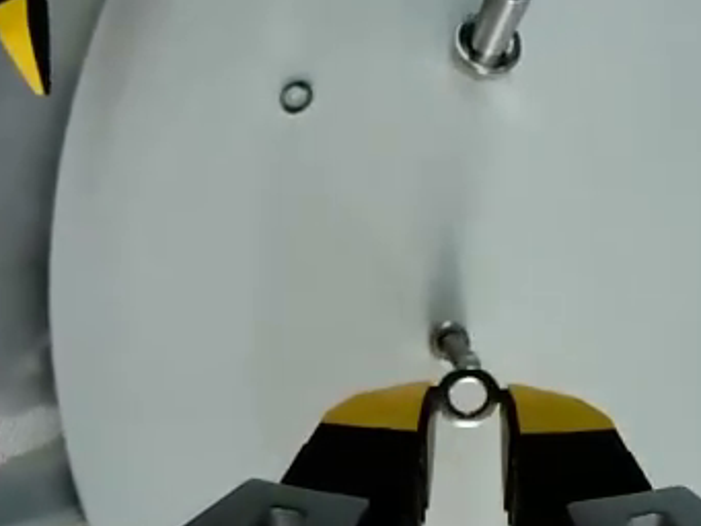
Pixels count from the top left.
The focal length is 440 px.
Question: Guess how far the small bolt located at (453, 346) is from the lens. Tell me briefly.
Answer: About 18.9 centimeters.

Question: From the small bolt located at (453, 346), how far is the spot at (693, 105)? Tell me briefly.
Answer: Somewhere around 20.9 centimeters.

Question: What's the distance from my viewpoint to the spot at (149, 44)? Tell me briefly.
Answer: 22.8 centimeters.

